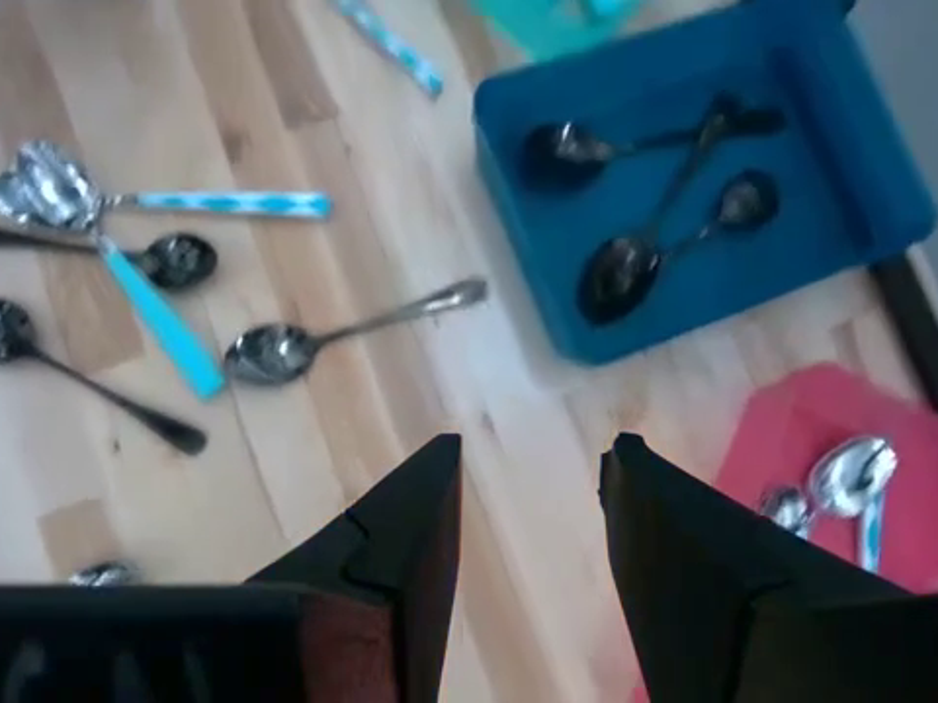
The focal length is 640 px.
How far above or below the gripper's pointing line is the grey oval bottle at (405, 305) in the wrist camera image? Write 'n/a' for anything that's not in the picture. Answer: n/a
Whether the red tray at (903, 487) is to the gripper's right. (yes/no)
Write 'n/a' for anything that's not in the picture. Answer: Yes
